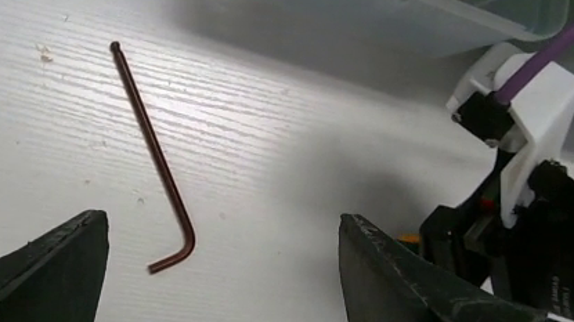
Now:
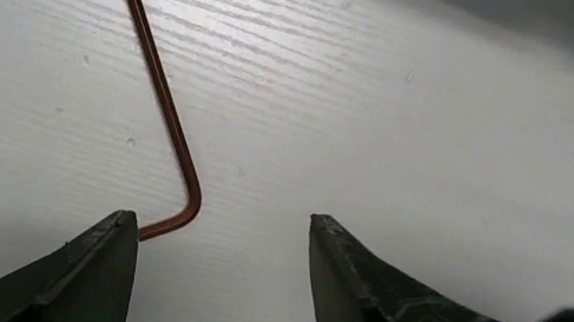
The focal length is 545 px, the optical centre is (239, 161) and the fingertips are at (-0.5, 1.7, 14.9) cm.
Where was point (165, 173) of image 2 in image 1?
[167, 221]
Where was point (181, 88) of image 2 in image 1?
[173, 159]
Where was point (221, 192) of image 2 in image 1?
[209, 233]
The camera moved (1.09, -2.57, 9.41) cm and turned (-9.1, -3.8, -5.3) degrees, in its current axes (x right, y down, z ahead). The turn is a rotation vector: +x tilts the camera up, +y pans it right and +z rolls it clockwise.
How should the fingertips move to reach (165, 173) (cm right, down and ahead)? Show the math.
Same point in image 1: (167, 221)
Lens distortion: small
Without the rotation = (167, 221) rotated by (9.1, 3.8, 5.3) degrees = (203, 129)
Disparity in y = 129 - 173 = -44 px
Pixels from centre = 129 - 161 = -32 px
Depth = (focal length · move down - pixels from centre · move ahead) / disparity = (545 · (-2.57) - (-32) · 9.41) / (-44) = (-1400.65 - (-301.12)) / (-44) = -1099.53 / (-44) = 25.0 cm
Right of the camera = (x - centre x) · depth / focal length = (165 - 239) · 25.0 / 545 = -3.4 cm
Down from the camera = (y - centre y) · depth / focal length = (173 - 161) · 25.0 / 545 = 0.6 cm
From the fingertips = (right, down, depth) - fingertips = (-3.4, 0.6, 25.0) - (-0.5, 1.7, 14.9) = (-2.9, -1.1, 10.1) cm
Is that point where the fingertips would close? no
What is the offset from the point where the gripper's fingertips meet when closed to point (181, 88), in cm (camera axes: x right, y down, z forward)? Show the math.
Same point in image 1: (173, 159)
Lens distortion: small
Without the rotation = (173, 159) rotated by (9.1, 3.8, 5.3) degrees = (213, 68)
Disparity in x = 213 - 181 = 32 px
Pixels from centre = 213 - 239 = -26 px
Depth = (focal length · move right - pixels from centre · move ahead) / disparity = (545 · 1.09 - (-26) · 9.41) / 32 = (594.05 - (-244.66)) / 32 = 838.71 / 32 = 26.2 cm
Right of the camera = (x - centre x) · depth / focal length = (181 - 239) · 26.2 / 545 = -2.8 cm
Down from the camera = (y - centre y) · depth / focal length = (88 - 161) · 26.2 / 545 = -3.5 cm
From the fingertips = (right, down, depth) - fingertips = (-2.8, -3.5, 26.2) - (-0.5, 1.7, 14.9) = (-2.3, -5.2, 11.3) cm
Is that point where the fingertips would close? no
